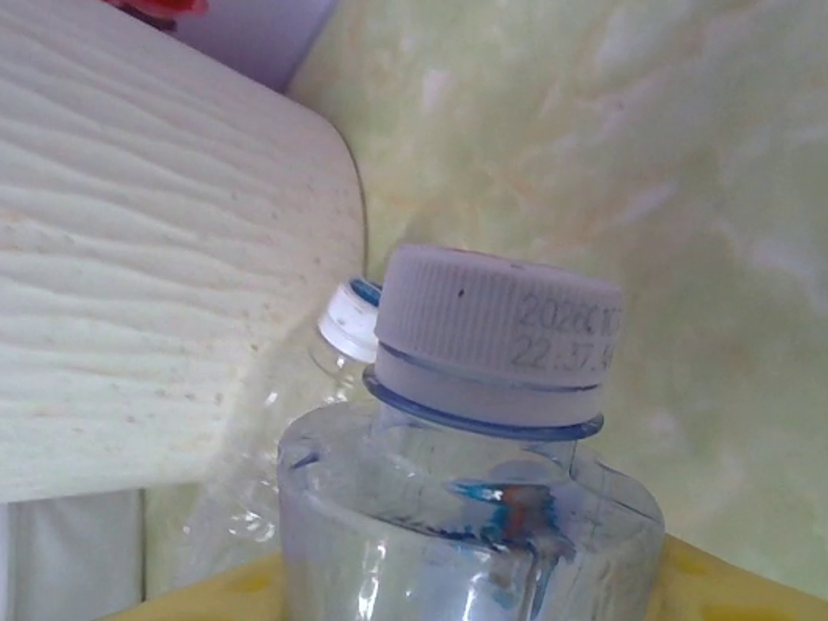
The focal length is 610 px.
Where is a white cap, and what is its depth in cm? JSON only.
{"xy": [490, 339], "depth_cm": 7.6}
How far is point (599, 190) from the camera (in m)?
0.205
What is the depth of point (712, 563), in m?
0.080
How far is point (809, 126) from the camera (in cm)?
16.0
